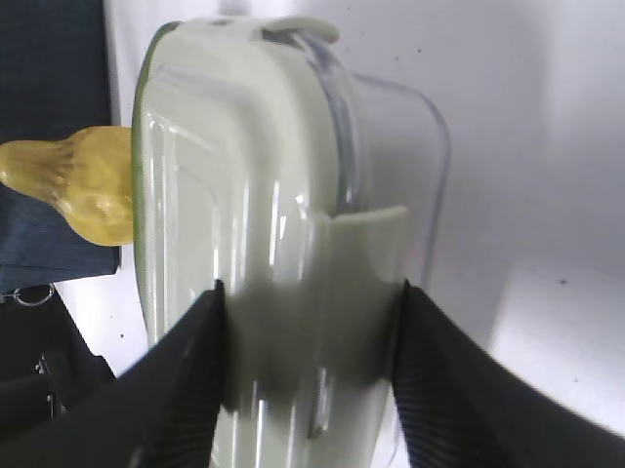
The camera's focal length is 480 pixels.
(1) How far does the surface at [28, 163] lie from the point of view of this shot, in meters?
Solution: 0.254 meters, roughly.
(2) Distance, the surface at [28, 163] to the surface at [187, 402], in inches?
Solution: The distance is about 8.9 inches.
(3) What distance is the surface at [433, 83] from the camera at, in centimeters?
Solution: Somewhere near 13.9 centimeters.
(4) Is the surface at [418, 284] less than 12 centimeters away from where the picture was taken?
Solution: nope
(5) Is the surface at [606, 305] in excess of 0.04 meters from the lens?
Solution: yep
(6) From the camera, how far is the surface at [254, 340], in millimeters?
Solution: About 96 millimeters from the camera.
